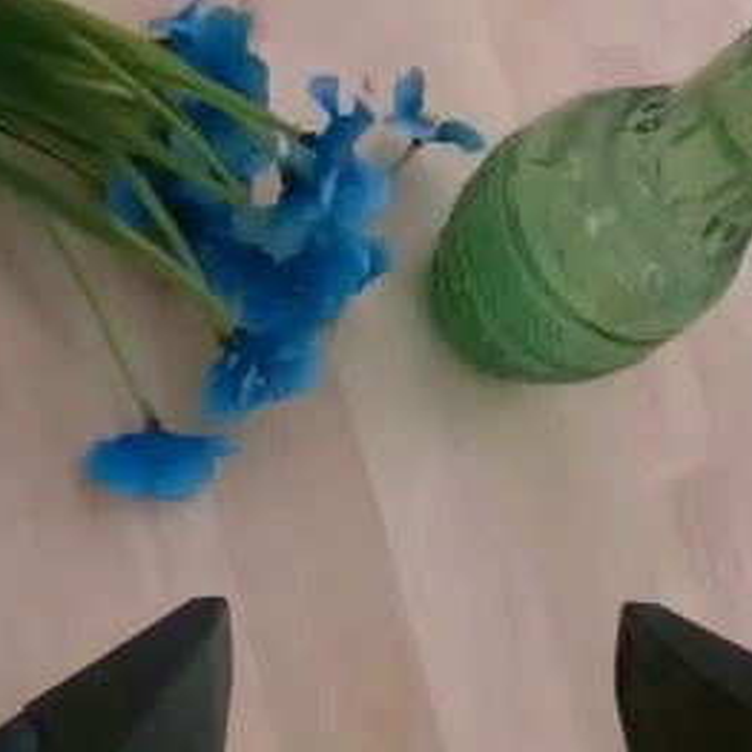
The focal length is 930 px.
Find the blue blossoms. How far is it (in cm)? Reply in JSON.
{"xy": [279, 225], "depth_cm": 21.3}
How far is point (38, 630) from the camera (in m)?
0.221
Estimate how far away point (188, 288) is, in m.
0.235
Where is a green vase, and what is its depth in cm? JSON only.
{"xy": [655, 196], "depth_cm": 21.9}
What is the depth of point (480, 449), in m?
0.287
